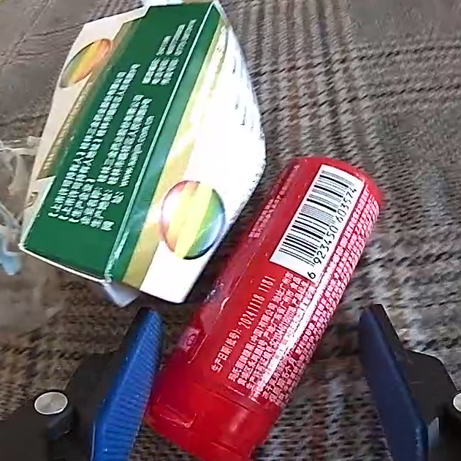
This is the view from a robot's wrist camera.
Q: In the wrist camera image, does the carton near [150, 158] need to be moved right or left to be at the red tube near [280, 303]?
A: Right.
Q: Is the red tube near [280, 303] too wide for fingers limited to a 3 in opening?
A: No.
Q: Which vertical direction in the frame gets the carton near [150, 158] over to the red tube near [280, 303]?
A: Down.
